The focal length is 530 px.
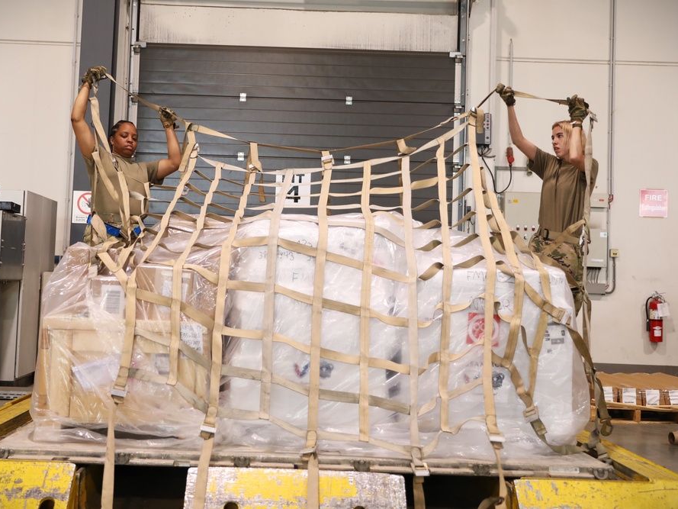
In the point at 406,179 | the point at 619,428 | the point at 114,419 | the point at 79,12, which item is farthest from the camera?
the point at 79,12

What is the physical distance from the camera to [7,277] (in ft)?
14.9

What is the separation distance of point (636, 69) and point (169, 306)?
6.39m

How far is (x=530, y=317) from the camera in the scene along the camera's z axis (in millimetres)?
2473

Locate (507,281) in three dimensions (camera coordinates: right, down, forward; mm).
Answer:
(784, 124, 2479)

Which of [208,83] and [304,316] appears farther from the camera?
[208,83]

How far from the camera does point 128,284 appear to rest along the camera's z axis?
7.72 ft

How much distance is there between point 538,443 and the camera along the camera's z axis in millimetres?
2472

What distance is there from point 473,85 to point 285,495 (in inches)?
214

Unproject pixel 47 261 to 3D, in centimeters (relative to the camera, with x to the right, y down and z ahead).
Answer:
(-296, 7, 525)

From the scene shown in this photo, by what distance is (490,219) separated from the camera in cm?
270

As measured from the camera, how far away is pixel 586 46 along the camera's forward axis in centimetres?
637

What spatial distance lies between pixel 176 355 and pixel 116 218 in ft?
5.63

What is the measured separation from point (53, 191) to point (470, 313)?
5.50m

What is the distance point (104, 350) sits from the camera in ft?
7.86

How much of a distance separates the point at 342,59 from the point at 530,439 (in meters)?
5.04

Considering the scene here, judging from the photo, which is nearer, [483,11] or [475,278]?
[475,278]

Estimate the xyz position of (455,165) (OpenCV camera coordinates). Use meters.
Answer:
(1.37, -1.05, 6.22)

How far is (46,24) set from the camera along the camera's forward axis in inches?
242

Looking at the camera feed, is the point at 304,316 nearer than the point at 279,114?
Yes

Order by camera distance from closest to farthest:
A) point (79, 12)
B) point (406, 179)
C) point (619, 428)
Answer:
1. point (406, 179)
2. point (619, 428)
3. point (79, 12)

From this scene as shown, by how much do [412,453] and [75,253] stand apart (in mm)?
1884

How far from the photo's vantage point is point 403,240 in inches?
99.6
